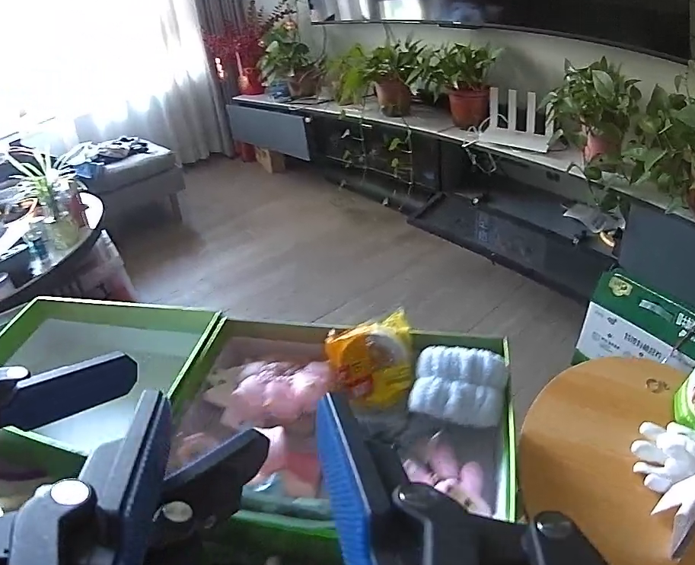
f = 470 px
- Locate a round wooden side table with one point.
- 625,476
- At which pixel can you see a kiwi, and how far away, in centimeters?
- I can't tell, because I don't see any kiwi.
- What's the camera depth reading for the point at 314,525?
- Approximately 26.8cm.
